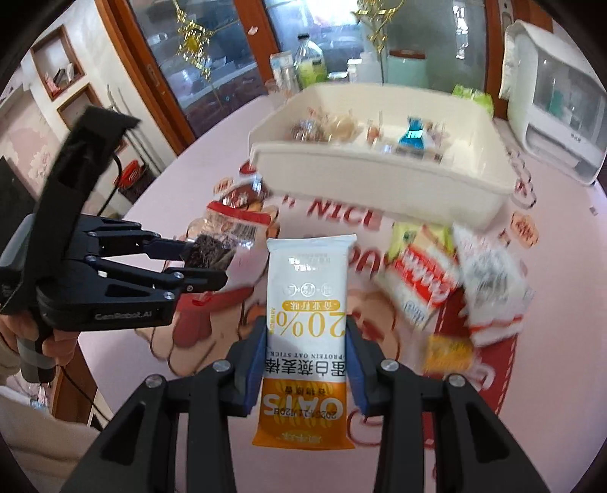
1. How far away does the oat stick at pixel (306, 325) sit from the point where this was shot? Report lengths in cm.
10.8
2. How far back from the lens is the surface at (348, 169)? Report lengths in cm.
22.0
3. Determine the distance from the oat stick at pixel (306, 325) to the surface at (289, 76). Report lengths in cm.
64.9
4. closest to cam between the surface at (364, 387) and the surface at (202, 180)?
surface at (364, 387)
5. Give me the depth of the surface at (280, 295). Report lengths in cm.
11.5
